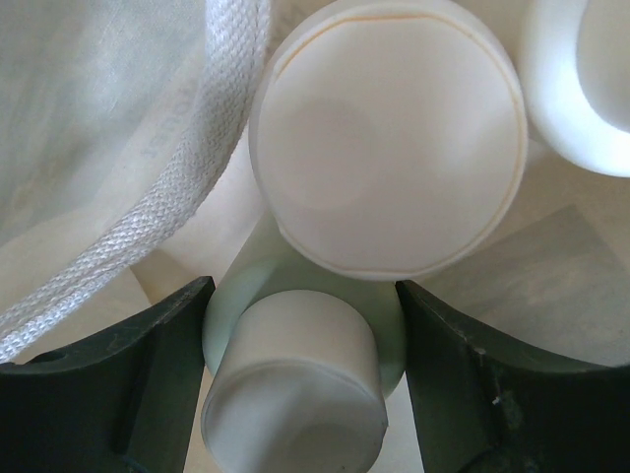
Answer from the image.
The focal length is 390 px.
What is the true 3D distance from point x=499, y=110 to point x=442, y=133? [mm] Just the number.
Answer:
11
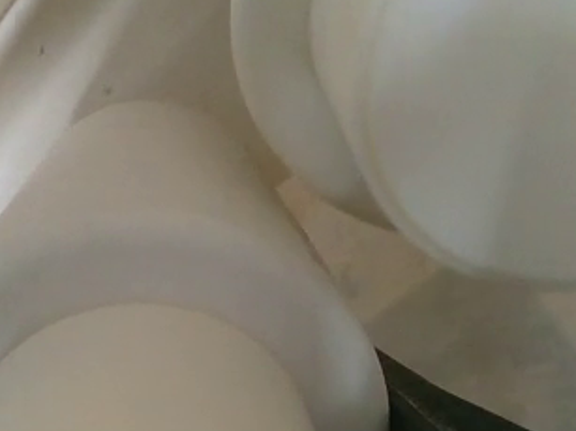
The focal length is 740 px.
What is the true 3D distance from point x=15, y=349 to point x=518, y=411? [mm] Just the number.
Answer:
240
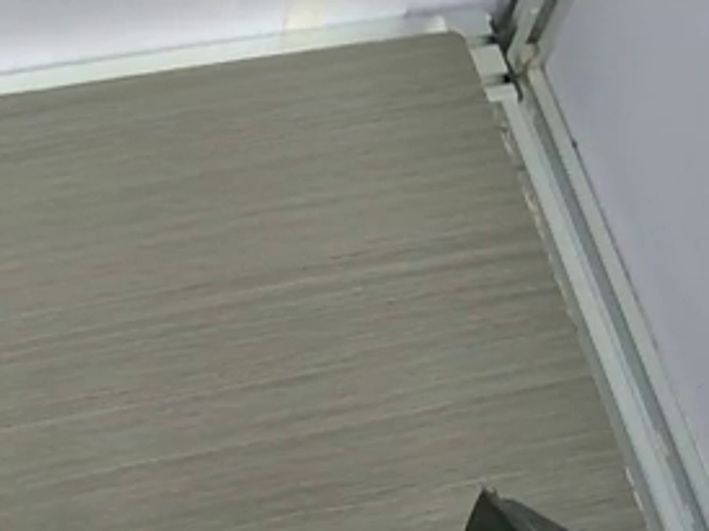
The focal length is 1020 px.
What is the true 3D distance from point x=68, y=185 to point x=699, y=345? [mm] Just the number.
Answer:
335
